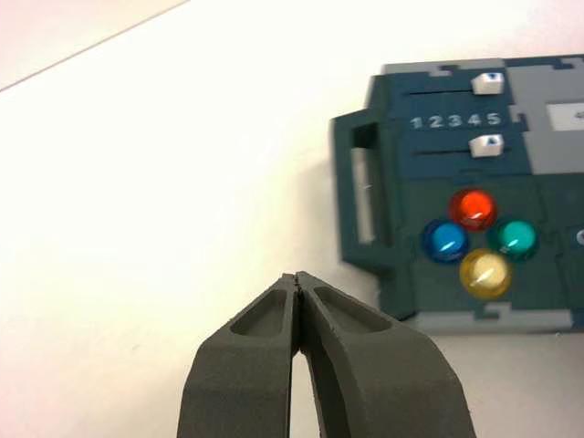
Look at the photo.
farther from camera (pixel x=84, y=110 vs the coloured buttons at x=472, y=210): Pixel x=84, y=110
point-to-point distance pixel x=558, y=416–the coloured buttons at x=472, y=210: 188 mm
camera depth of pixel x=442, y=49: 454 mm
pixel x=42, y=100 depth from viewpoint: 447 mm
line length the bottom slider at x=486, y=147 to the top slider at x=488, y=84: 58 mm
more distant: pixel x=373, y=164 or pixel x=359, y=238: Pixel x=373, y=164
